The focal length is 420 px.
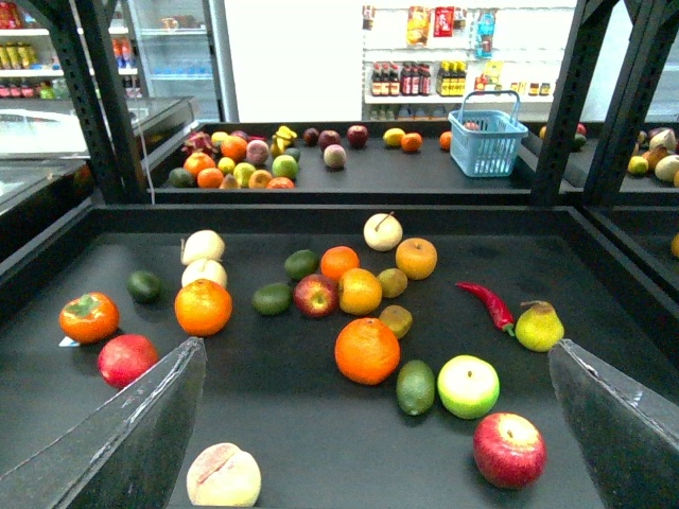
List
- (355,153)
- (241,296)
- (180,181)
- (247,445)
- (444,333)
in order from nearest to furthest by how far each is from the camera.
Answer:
(247,445)
(444,333)
(241,296)
(180,181)
(355,153)

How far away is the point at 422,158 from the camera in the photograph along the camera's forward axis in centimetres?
159.1

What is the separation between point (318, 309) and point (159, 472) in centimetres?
67.4

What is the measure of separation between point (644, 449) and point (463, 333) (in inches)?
27.24

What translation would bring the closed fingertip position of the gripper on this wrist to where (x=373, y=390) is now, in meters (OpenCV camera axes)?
(0.044, 0.174, 0.533)

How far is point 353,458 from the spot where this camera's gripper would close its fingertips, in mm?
500

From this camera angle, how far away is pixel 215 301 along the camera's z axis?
718 mm

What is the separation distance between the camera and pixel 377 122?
6.035 feet

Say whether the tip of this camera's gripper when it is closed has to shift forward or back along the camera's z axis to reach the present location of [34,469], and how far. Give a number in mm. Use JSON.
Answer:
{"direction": "back", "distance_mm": 38}

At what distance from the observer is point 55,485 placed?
0.193 feet

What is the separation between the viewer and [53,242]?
2.988 feet

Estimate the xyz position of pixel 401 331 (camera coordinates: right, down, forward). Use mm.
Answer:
(104, 120, 710)

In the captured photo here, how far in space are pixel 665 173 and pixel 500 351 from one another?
1166 mm

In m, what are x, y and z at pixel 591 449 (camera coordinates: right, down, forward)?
(0.054, 0.040, 0.089)

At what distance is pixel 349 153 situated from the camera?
66.21 inches

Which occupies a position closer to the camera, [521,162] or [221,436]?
[221,436]

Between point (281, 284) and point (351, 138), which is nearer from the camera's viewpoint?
point (281, 284)

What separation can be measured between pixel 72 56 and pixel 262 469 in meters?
0.912

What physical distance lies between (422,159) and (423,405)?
1181 millimetres

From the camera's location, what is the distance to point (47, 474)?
0.061m

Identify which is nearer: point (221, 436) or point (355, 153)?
point (221, 436)

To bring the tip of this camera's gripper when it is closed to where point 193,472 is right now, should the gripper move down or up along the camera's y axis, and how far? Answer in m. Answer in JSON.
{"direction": "down", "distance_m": 0.213}

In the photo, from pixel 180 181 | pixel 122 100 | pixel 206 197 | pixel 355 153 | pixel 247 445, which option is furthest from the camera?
pixel 355 153

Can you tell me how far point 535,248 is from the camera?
98.7 cm

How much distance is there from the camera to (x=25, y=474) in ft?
0.201

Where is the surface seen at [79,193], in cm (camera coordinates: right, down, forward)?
(-69.3, -17.7, 111.5)

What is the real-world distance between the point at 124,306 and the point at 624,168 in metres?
1.192
